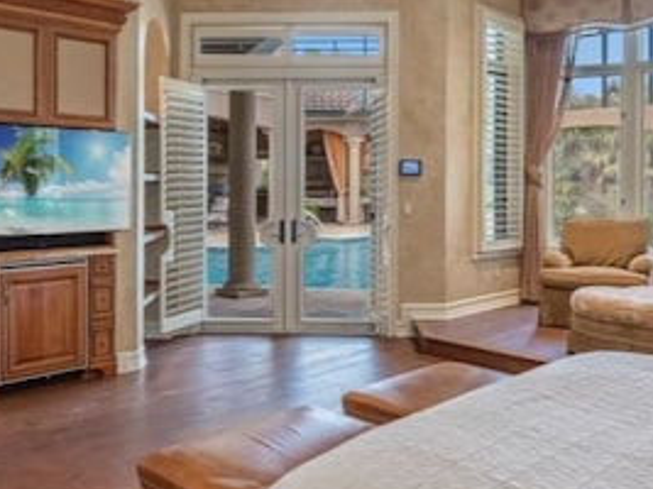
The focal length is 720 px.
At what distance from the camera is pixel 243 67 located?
19.8 ft

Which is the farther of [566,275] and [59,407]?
[566,275]

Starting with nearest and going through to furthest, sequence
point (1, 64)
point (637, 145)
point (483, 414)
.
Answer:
point (483, 414)
point (1, 64)
point (637, 145)

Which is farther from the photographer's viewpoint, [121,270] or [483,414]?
[121,270]

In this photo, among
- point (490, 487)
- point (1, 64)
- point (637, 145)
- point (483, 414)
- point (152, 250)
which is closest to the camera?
point (490, 487)

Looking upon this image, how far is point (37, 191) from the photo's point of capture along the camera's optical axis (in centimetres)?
447

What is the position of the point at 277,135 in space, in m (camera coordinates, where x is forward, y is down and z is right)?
(6.20, -0.96, -0.43)

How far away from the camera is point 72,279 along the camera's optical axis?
4.71 metres

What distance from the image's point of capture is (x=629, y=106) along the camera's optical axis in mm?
6941

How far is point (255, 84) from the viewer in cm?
612

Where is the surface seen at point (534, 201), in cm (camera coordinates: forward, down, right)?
(706, -44, 199)

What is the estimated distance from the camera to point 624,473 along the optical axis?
155 centimetres

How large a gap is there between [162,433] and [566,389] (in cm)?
242

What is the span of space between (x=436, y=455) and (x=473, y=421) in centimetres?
24

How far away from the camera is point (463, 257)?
256 inches

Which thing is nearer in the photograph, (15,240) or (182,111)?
(15,240)

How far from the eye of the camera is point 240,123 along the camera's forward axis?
20.6 ft

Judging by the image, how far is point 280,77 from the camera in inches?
239

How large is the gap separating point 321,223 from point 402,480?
4.94 meters

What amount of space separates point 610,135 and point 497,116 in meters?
1.19

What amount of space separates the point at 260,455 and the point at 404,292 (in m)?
4.14

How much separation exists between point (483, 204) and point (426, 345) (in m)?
1.57

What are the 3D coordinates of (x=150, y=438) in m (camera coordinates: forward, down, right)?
(3.82, 0.98, -0.92)
